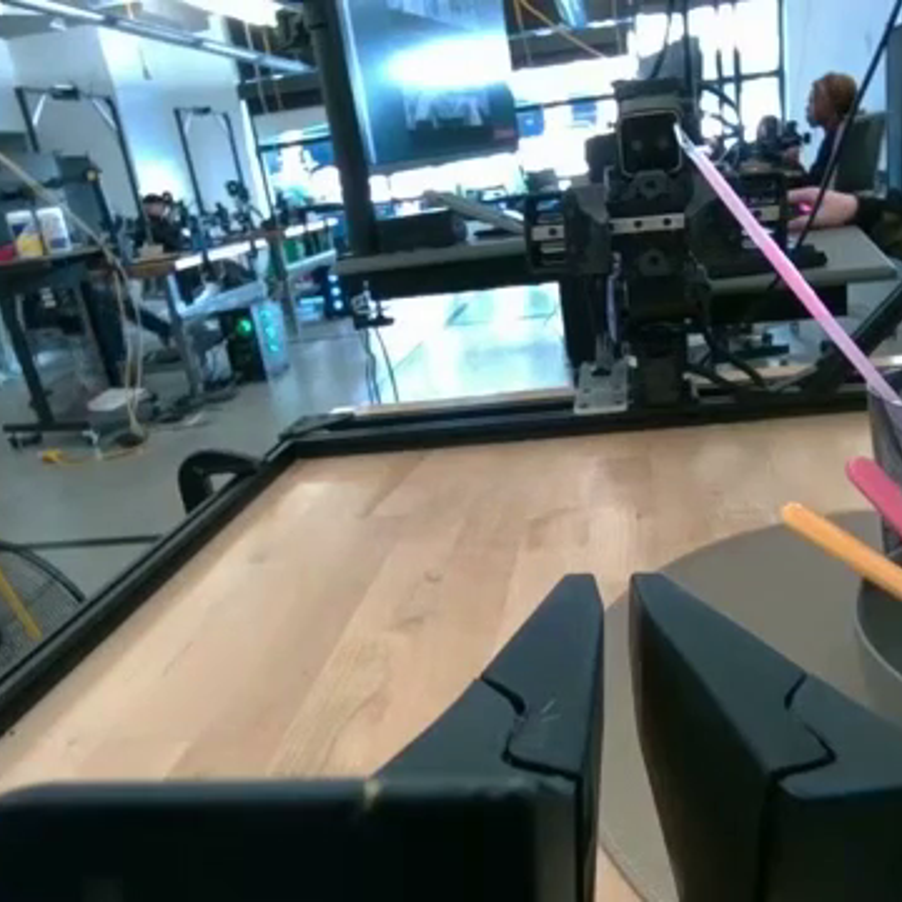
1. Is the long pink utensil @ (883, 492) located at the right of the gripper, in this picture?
Yes.
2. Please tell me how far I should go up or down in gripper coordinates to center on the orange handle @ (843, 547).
9.7 cm down.
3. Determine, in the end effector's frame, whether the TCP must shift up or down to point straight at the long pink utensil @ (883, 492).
Down.
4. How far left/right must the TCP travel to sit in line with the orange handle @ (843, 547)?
12.2 cm right.
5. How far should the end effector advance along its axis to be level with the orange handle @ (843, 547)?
21.6 cm.
